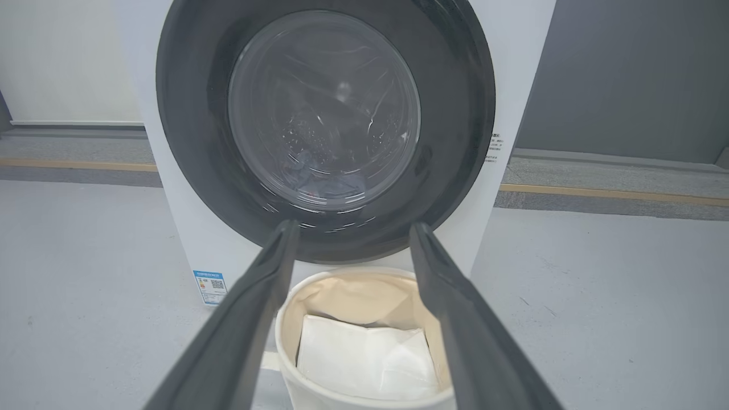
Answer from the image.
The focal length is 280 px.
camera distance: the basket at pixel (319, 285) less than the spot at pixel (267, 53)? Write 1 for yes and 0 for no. 0
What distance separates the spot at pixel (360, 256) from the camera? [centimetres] 54.0cm
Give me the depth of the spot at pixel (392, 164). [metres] 0.500m
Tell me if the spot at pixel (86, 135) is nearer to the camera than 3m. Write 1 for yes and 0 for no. 1
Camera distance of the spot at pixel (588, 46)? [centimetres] 129.4cm
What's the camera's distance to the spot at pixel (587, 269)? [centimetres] 96.5cm
